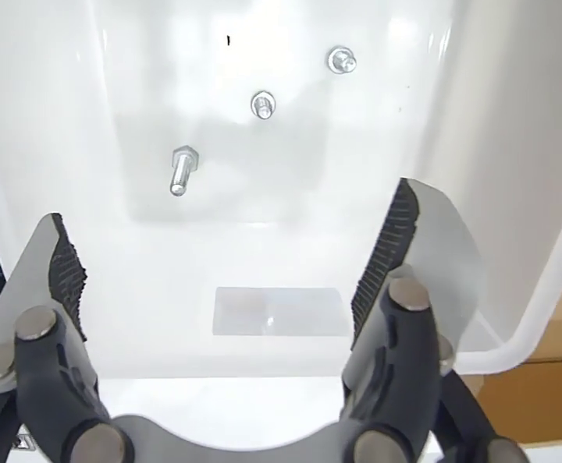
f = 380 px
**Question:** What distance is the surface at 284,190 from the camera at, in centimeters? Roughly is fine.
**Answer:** 22 cm.

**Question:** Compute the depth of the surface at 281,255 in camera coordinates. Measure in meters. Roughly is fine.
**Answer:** 0.24 m.

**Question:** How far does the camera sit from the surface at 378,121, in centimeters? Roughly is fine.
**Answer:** 20 cm.

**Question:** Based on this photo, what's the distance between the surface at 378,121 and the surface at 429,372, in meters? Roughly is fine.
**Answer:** 0.15 m.

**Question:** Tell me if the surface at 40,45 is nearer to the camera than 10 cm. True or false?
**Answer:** False.

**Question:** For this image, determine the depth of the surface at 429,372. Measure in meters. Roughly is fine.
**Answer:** 0.08 m.

